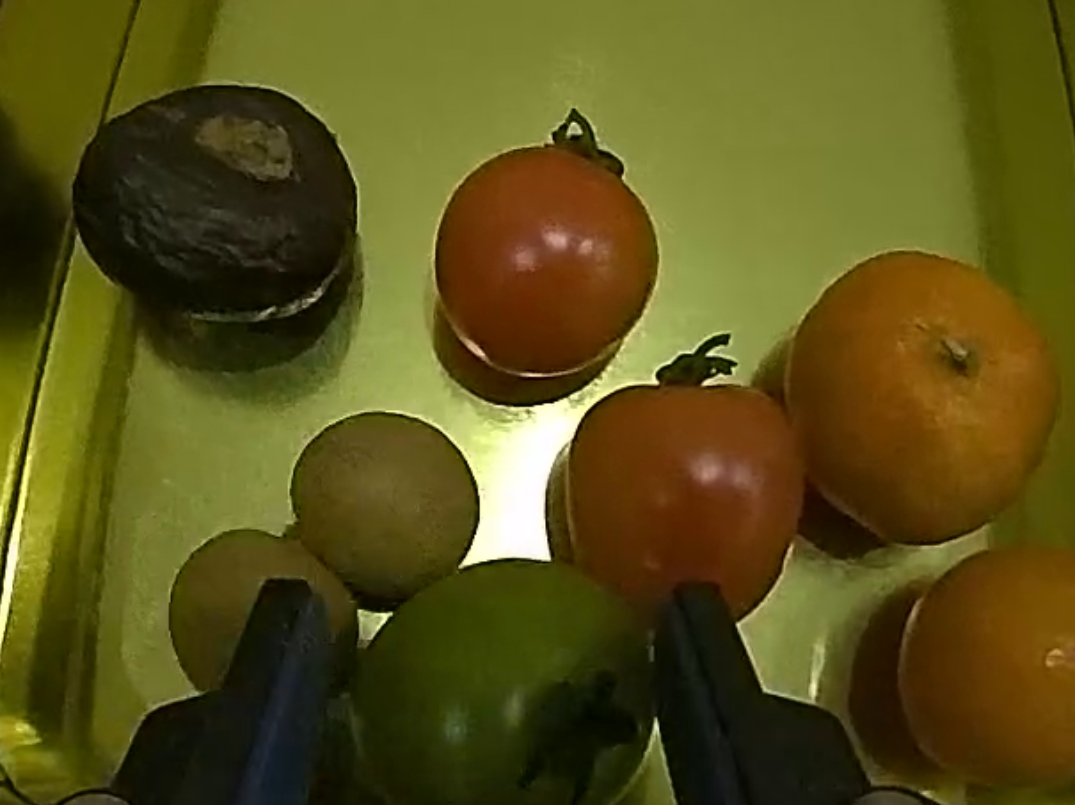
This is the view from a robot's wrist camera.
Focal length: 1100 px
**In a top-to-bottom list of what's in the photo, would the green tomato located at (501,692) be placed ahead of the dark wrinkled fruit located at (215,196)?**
no

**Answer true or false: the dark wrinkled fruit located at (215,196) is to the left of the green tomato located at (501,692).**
true

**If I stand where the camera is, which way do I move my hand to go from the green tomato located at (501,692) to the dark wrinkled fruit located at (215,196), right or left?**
left

